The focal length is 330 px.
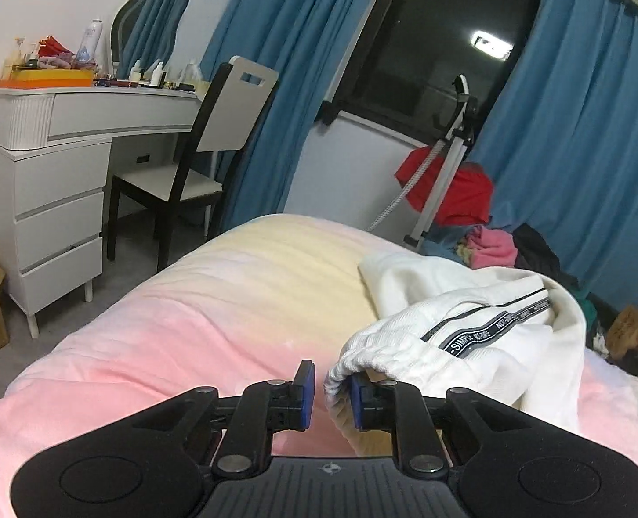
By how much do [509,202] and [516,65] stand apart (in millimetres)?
752

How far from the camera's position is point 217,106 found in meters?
1.047

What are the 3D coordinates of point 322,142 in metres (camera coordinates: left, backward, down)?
(-0.016, -1.827, -0.678)

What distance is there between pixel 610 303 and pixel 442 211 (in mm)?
1385

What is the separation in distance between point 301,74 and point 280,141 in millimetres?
420

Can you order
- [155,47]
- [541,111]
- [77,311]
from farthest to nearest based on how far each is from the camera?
[155,47]
[541,111]
[77,311]

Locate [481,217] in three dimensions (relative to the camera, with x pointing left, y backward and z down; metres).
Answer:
(-0.675, -1.251, -0.183)

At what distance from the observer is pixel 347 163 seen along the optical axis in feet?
5.948

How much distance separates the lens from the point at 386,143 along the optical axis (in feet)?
5.611

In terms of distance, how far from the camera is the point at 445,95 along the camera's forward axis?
5.221 feet

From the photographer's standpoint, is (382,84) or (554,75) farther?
(382,84)

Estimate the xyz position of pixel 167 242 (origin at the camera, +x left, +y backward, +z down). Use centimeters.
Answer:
(61.0, -122.6, -7.4)

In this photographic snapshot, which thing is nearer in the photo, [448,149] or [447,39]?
[448,149]

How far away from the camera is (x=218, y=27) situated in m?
1.584

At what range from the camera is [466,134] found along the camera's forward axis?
993 millimetres

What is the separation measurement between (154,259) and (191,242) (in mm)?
302

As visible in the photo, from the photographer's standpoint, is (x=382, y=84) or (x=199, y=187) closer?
(x=199, y=187)

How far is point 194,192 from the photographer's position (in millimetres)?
1287

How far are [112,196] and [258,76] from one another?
820mm

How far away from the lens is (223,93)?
40.58 inches

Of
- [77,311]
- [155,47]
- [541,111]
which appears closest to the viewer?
[77,311]

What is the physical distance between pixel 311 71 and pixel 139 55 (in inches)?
43.00

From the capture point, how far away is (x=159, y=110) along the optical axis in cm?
105.6
